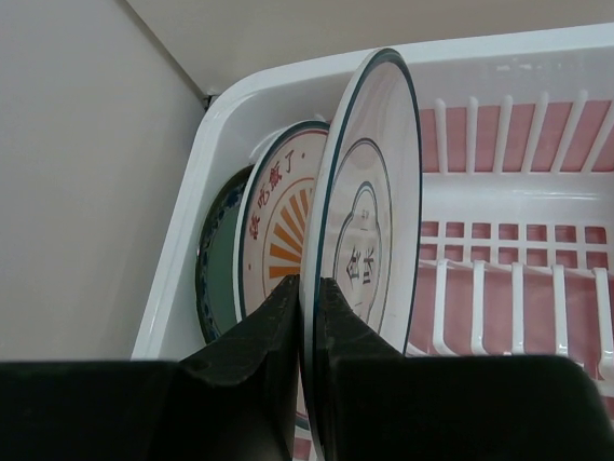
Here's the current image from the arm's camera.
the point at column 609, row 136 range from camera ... 26 cm
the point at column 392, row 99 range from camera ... 20 cm
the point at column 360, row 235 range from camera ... 20 cm
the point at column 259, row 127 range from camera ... 29 cm
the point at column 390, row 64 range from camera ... 18 cm
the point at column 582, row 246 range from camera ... 30 cm
